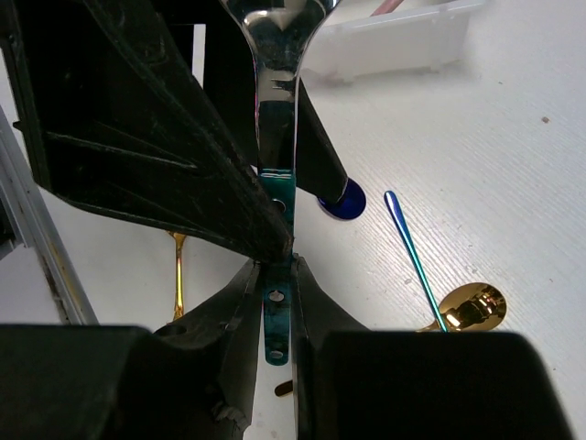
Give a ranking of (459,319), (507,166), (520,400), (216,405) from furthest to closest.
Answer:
(507,166), (459,319), (216,405), (520,400)

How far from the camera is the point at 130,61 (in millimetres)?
91

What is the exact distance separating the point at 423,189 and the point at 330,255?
0.355ft

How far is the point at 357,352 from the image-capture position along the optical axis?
1.29 inches

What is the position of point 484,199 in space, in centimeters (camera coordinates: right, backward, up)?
(17.4, -32.3, 2.4)

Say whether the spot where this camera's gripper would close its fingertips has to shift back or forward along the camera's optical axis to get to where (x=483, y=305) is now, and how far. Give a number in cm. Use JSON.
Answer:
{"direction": "forward", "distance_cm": 12.7}

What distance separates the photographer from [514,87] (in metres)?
0.344

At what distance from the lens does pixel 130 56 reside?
9.0 centimetres

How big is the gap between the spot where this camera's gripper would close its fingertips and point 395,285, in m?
0.203

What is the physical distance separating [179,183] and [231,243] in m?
0.025

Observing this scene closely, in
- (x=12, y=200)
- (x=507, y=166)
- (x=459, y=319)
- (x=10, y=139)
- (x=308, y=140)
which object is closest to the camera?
(x=308, y=140)

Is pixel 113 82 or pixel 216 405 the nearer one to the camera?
pixel 216 405

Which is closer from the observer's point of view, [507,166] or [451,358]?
[451,358]

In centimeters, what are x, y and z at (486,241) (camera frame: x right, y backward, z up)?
(17.0, -31.3, -1.4)

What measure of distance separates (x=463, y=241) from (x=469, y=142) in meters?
0.098

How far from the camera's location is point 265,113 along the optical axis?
0.339 ft

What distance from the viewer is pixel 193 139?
0.341ft

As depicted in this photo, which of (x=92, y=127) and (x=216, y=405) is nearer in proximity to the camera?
(x=216, y=405)

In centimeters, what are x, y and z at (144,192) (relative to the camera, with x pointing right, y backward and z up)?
(-5.1, -12.3, 1.1)

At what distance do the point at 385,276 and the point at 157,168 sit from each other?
0.843ft

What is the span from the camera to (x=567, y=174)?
31.0 centimetres

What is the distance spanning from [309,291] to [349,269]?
24.3 centimetres

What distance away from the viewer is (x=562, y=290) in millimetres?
287

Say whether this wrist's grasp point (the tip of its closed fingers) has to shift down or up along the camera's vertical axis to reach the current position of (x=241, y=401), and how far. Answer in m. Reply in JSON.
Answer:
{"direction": "down", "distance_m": 0.024}

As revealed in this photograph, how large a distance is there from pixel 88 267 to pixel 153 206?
1.191ft

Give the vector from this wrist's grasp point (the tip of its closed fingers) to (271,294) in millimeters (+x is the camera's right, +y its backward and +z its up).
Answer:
(-3, -1, -12)

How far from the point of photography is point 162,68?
0.094m
